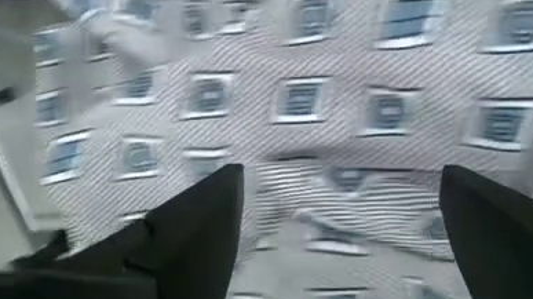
Prompt: Estimate how far the cloth at (412, 62) sits to the left or right of the gripper tips. (Unit: meters)
Response: right: 0.020

Prompt: What's the remaining forward stroke to the cloth at (412, 62), in meters?
Response: 0.023

Prompt: From the camera's perspective on the wrist, up or down to point at the cloth at (412, 62)?
Response: up

